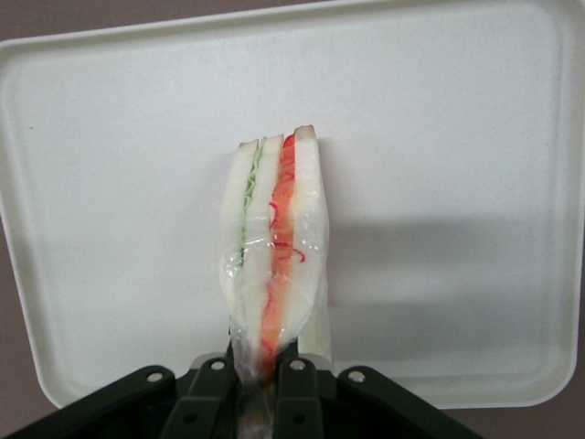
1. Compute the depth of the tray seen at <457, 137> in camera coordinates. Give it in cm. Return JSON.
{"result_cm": 22.0}
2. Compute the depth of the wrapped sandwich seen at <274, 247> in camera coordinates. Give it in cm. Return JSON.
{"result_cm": 14.4}
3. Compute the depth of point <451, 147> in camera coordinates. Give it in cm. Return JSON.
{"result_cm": 22.1}
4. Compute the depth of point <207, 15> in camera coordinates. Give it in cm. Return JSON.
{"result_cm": 22.1}
